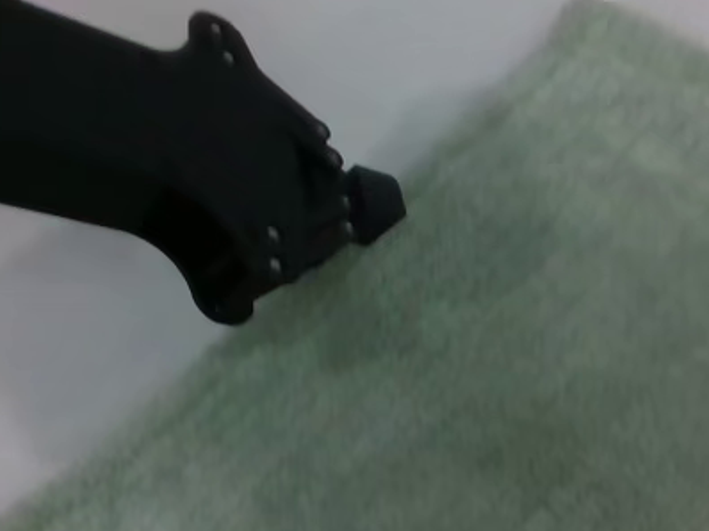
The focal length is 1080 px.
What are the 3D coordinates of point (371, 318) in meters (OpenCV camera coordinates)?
(0.005, 0.017, 0.341)

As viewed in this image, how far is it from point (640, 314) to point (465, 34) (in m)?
0.137

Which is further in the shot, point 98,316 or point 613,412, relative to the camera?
point 98,316

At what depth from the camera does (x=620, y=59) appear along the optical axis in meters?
0.382

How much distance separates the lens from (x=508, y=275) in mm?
340

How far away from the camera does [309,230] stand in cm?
30.7

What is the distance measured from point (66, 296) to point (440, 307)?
13.0cm

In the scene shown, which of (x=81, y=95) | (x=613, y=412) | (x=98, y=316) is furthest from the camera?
(x=98, y=316)

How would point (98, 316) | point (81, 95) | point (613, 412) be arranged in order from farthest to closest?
point (98, 316)
point (613, 412)
point (81, 95)

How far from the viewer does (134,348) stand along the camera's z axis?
354 millimetres

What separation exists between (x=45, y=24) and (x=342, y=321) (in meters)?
0.133

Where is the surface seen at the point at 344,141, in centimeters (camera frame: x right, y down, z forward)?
(-0.3, -4.4, 38.6)

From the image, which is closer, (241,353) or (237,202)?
(237,202)

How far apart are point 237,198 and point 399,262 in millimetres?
84

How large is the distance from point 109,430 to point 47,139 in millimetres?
119

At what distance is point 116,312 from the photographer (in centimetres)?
36.4

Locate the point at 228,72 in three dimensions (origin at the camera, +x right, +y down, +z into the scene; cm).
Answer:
(-3.4, -5.2, 29.5)

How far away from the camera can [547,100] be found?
1.240 ft

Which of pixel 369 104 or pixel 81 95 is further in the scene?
pixel 369 104

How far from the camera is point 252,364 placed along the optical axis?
341 mm

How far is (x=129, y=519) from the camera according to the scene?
1.047 ft

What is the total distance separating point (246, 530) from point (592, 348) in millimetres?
115

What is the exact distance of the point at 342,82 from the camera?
40.3 centimetres
